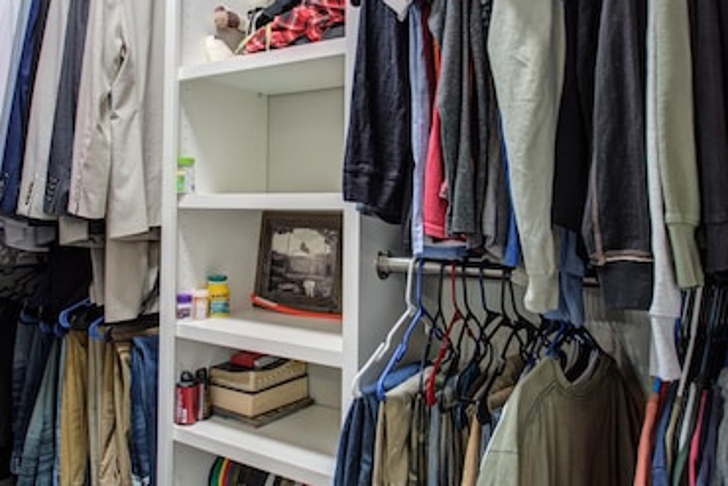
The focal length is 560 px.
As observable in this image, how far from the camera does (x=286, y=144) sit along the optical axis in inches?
62.1

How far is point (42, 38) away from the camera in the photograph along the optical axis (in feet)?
4.51

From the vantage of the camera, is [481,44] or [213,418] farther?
[213,418]

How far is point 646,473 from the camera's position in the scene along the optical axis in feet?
2.61

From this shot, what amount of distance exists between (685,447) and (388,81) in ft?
2.28

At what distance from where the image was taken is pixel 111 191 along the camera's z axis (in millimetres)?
1292

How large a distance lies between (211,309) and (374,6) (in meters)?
0.82

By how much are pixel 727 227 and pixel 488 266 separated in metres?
0.44

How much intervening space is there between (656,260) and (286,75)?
0.91 m

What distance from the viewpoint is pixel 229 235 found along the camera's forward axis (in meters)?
1.50

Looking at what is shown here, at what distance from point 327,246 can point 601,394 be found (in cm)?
75

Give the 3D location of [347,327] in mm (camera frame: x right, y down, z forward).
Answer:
(-37, 164, 1127)

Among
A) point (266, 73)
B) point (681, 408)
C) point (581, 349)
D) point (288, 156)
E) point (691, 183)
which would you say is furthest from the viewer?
point (288, 156)

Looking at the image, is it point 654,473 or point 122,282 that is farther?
point 122,282

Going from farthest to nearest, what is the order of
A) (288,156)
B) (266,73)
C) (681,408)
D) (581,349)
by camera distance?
(288,156)
(266,73)
(581,349)
(681,408)

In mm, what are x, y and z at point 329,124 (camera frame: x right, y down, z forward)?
(-97, -322, 1506)

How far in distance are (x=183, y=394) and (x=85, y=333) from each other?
40cm

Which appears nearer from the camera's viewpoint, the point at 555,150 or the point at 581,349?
the point at 555,150

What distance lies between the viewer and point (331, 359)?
1.14m

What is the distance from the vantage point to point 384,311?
3.98 feet

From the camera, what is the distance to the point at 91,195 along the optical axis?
1255 millimetres

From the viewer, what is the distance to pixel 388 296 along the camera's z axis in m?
1.23

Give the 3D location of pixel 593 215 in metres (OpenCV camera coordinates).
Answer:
(0.29, -0.04, 0.75)
